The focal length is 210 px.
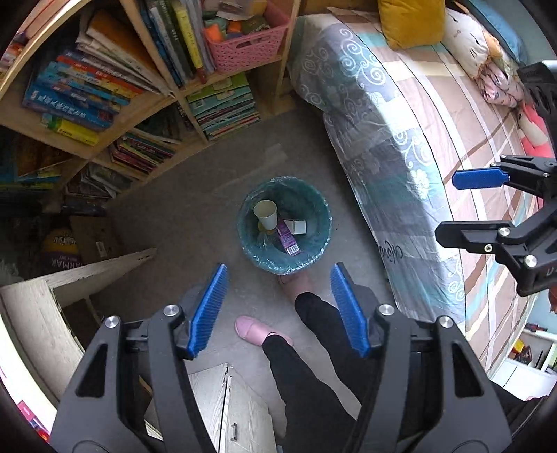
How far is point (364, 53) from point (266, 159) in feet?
1.773

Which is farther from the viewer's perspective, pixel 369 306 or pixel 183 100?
pixel 183 100

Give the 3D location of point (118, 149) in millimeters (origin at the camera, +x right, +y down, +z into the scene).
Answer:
(-477, -202, 480)

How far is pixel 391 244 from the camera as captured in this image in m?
0.627

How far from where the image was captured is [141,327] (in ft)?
0.226

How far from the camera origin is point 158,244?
2.459 feet

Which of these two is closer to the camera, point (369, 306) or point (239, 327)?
point (369, 306)

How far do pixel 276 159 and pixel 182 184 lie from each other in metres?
0.385

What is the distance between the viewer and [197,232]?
77.6 centimetres

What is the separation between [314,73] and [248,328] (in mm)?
908

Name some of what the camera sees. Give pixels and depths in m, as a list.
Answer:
- white paper cup (266, 213): 0.697 m
- bed (418, 122): 0.386 m
- wooden bookshelf (174, 94): 0.398 m
- purple toothbrush pack (287, 238): 0.693 m
- round teal bin (315, 249): 0.576 m

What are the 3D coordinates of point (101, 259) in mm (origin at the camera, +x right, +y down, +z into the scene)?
(-600, 141, 527)

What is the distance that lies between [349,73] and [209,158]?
59.2cm

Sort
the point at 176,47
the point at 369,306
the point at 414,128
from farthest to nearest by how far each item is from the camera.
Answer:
the point at 414,128 > the point at 176,47 > the point at 369,306

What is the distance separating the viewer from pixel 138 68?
9.91 inches

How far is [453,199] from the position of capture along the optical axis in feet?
1.308

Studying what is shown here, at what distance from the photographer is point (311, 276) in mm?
823

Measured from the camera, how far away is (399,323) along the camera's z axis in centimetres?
6.5
